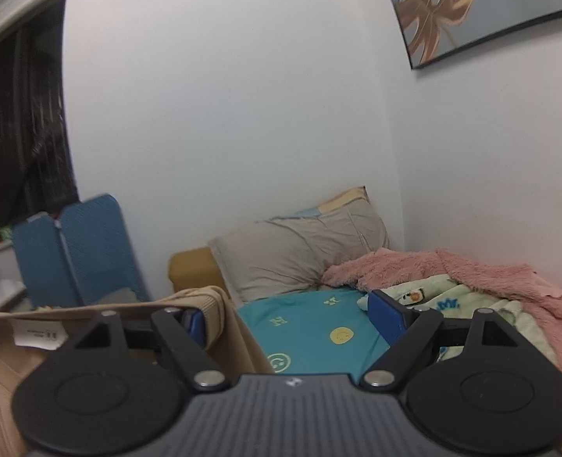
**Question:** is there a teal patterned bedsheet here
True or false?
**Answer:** true

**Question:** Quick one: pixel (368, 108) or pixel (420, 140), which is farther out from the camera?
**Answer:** The more distant is pixel (368, 108).

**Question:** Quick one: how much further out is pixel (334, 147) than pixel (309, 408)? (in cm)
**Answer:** The gap is 114.2 cm.

